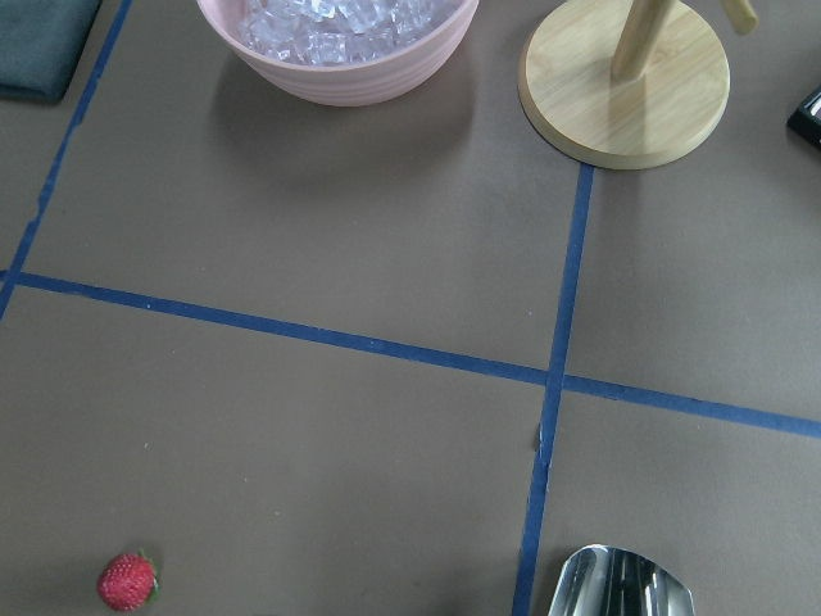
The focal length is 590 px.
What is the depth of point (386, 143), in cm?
44.8
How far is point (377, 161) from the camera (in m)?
0.445
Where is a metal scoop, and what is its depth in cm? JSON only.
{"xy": [606, 580], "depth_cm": 34.4}
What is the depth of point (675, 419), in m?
0.377
